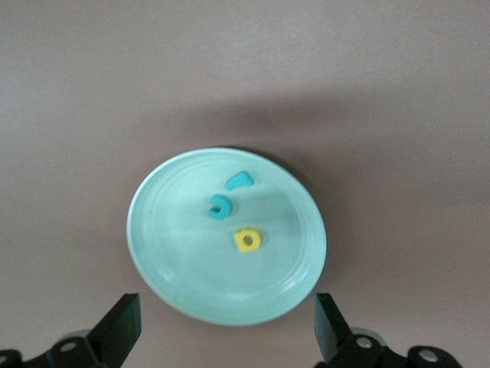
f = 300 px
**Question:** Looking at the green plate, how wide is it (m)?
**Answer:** 0.194 metres.

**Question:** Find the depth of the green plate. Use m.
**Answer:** 0.312 metres.

